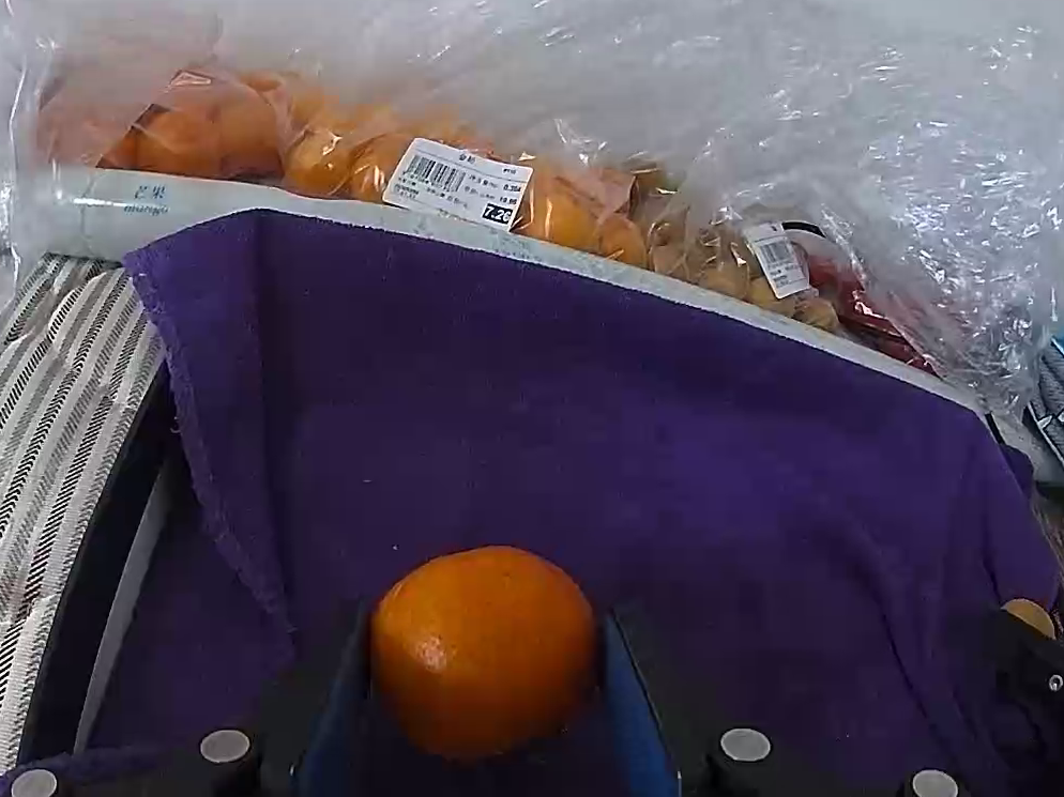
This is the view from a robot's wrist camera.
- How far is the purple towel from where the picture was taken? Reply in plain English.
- Close to 0.206 meters.
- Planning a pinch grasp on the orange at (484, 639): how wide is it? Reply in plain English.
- About 0.039 meters.
